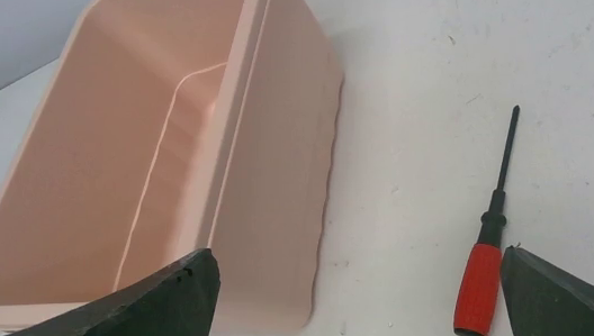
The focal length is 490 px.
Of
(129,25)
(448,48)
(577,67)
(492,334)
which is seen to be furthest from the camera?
(129,25)

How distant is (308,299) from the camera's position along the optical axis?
13.71 inches

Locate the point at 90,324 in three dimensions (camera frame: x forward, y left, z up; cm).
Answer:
(9.2, 3.7, -2.8)

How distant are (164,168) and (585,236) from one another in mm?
371

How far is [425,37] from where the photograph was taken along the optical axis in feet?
1.36

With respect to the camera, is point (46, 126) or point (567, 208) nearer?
point (567, 208)

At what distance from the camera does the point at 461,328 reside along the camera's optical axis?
0.878ft

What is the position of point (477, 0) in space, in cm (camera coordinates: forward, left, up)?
(40.4, -15.3, 14.2)

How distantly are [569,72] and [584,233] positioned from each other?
122 mm

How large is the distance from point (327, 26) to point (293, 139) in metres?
0.20

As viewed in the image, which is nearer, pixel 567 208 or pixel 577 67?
pixel 567 208

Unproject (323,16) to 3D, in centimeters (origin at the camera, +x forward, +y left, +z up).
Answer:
(51.1, -2.9, 15.5)

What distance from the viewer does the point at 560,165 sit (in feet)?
0.96

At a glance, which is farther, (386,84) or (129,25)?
(129,25)

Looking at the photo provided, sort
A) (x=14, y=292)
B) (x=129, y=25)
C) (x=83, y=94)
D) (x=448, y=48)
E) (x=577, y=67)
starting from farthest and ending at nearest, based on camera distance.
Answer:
(x=129, y=25)
(x=83, y=94)
(x=448, y=48)
(x=14, y=292)
(x=577, y=67)

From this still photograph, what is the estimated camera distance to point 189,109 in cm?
52.2

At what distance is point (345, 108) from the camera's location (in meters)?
0.43

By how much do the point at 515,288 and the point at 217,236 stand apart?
0.16 metres

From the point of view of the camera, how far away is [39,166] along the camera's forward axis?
39.9 cm

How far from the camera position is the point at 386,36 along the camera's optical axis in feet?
1.46

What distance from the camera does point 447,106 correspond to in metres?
0.37

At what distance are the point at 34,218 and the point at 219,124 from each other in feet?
0.66

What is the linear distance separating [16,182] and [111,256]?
0.09 meters
